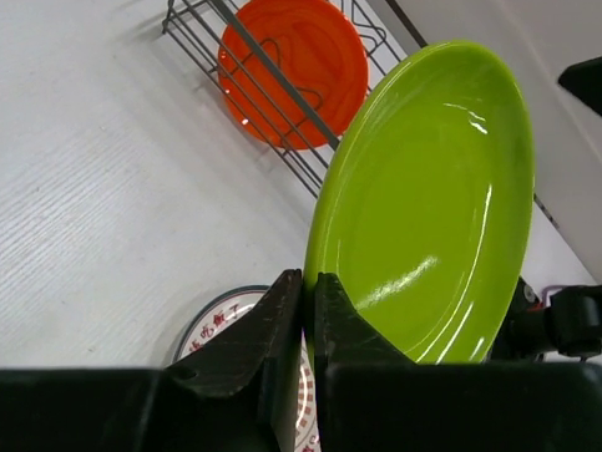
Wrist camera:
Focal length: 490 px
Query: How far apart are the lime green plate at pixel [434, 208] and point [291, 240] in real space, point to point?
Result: 314 mm.
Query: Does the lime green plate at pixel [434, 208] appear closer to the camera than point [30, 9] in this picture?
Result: Yep.
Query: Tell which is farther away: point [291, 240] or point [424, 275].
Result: Point [291, 240].
